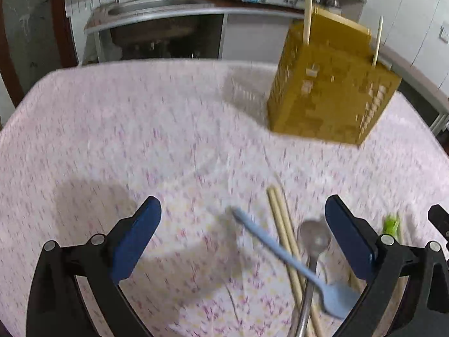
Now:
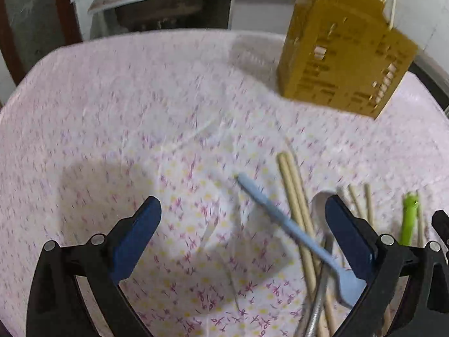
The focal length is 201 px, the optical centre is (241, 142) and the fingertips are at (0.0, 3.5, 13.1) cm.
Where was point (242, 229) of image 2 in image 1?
[238, 254]
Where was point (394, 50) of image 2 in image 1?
[376, 84]
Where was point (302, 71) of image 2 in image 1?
[290, 109]
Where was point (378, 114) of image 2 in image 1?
[362, 141]
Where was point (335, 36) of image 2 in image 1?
[321, 75]
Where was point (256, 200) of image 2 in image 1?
[249, 229]
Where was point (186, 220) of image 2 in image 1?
[191, 248]
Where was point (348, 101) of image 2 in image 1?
[332, 133]
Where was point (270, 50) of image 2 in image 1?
[260, 84]
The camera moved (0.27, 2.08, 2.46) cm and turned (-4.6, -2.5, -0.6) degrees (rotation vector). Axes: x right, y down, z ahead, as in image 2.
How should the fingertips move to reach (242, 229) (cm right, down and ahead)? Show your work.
Match in image 1: (238, 254)
Lens distortion: too large to triangulate
Depth ≈ 13.8 cm
Right of the camera ≈ 0.1 cm
Down from the camera ≈ 6.4 cm
Offset = (right, down, depth) - fingertips = (0.1, 6.4, 13.8) - (0.0, 3.5, 13.1) = (0.1, 2.9, 0.7) cm
Between the fingers? no
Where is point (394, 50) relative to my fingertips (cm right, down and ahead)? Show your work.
Match in image 1: (376, 84)
Lens distortion: too large to triangulate
Depth ≈ 15.9 cm
Right of the camera ≈ 17.3 cm
Down from the camera ≈ -10.4 cm
Offset = (right, down, depth) - fingertips = (17.3, -10.4, 15.9) - (0.0, 3.5, 13.1) = (17.3, -13.9, 2.8) cm
Between the fingers? no
